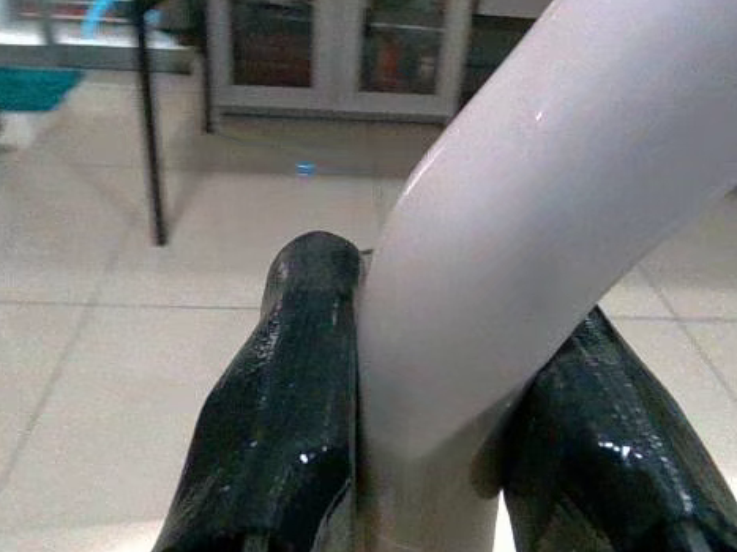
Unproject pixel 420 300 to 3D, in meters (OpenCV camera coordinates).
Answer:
(0.005, 0.002, 0.063)

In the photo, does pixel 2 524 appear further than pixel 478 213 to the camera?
Yes

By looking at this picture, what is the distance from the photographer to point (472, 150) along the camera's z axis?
0.061m

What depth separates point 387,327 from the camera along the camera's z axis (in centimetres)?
6.6

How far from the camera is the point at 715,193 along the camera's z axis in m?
0.063

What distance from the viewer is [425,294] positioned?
0.062 meters

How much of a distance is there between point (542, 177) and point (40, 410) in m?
0.960

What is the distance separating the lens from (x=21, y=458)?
82.2 cm

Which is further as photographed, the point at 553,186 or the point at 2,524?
the point at 2,524

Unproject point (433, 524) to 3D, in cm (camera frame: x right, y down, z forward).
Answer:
(0.8, 2.9, 7.7)

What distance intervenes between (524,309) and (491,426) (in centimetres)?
1.5

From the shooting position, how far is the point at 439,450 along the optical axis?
2.72 inches

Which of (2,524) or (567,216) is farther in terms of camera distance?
(2,524)

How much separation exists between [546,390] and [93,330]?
1.042 metres

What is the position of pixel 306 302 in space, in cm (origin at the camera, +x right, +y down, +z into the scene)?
(-0.7, 0.3, 7.4)

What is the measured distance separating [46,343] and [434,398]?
1038 millimetres

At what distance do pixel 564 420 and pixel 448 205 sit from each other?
22mm

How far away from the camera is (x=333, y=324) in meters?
0.070

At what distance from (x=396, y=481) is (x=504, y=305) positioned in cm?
2.6

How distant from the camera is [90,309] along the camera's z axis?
1.044m

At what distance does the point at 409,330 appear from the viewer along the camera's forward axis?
0.210 feet
